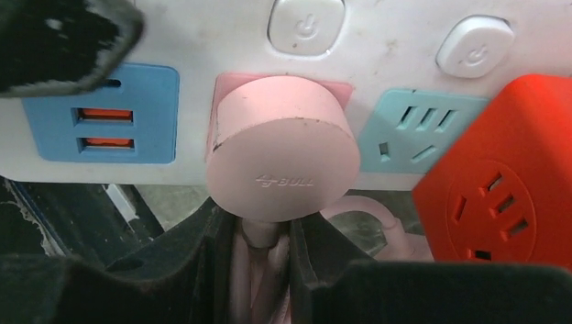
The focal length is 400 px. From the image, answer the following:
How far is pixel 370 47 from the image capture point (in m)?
0.092

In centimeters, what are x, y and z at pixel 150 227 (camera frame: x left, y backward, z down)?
(9.0, -26.5, 4.3)

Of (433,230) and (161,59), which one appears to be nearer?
(161,59)

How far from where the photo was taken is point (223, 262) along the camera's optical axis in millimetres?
88

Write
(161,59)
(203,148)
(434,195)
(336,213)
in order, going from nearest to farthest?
(161,59) → (203,148) → (434,195) → (336,213)

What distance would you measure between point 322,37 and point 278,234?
5.6cm

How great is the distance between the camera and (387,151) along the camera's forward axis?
4.80 inches

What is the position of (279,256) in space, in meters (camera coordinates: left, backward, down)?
(0.002, -0.115, 0.027)

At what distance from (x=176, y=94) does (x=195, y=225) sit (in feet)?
0.105

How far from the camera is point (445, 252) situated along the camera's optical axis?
12.5 cm

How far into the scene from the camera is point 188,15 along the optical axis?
3.06 inches

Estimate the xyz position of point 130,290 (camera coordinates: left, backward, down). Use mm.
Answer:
(16, -42, 14)

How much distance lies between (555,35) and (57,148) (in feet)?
0.424

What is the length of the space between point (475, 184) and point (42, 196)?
266 mm

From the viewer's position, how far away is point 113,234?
26.8 centimetres

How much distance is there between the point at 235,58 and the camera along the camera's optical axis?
88 mm

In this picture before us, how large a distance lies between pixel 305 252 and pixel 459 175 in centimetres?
6.0

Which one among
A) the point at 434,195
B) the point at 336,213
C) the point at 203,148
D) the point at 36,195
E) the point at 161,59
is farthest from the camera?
the point at 36,195

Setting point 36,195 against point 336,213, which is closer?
point 336,213

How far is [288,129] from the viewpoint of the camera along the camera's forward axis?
85 mm

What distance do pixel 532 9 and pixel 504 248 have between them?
0.193 ft

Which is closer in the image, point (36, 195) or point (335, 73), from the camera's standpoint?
point (335, 73)

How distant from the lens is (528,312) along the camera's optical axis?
0.103 feet
